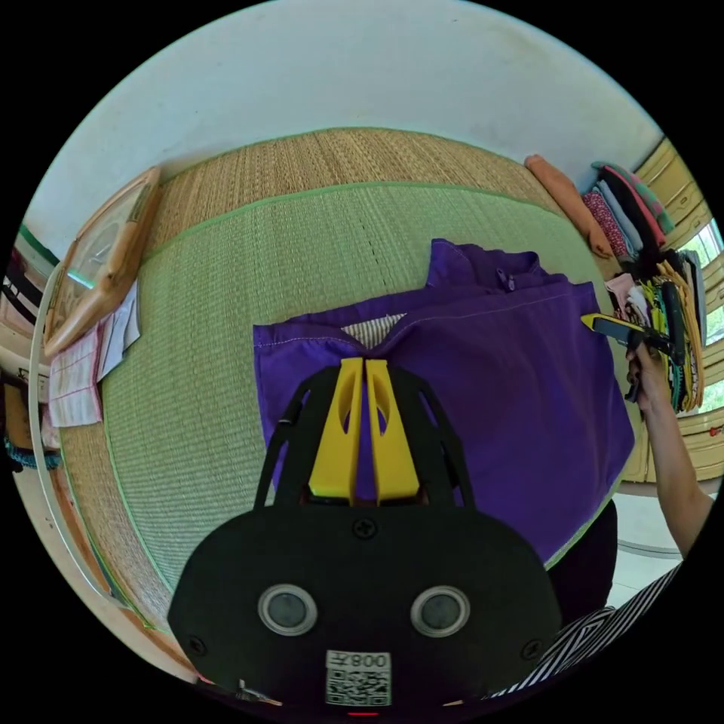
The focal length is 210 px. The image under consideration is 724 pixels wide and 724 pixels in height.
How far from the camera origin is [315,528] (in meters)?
0.05

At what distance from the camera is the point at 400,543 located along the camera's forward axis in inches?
1.69

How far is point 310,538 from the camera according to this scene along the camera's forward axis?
44 mm

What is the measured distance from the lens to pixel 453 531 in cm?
4.4
